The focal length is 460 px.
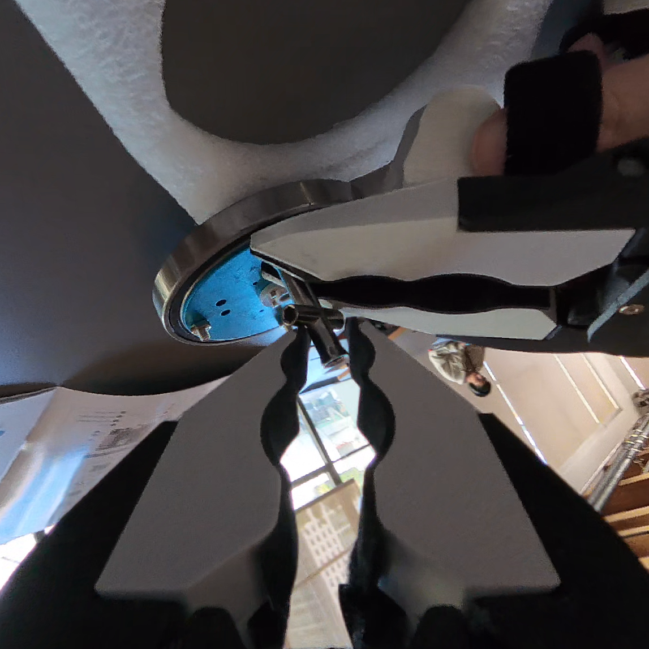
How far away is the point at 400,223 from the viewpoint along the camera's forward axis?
0.120 meters

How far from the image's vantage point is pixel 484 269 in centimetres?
12.7

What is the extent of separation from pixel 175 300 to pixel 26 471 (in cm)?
22.6

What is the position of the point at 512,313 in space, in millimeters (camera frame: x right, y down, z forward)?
(61, -3, 146)

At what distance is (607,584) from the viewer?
0.060 m

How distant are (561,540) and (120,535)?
6.9cm

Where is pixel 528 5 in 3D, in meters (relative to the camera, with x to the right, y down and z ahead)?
(0.057, -0.087, 0.136)

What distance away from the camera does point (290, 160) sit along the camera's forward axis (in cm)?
15.5

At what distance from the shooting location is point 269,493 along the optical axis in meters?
0.076

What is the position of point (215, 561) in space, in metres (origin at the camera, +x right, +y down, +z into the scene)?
(-0.016, 0.035, 0.064)

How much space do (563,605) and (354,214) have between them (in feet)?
0.330

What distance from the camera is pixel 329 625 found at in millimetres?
3525

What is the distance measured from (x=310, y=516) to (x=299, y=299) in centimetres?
419.9

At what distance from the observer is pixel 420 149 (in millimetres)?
137

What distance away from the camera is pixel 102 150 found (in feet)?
0.409

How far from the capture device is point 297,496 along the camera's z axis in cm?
412.6
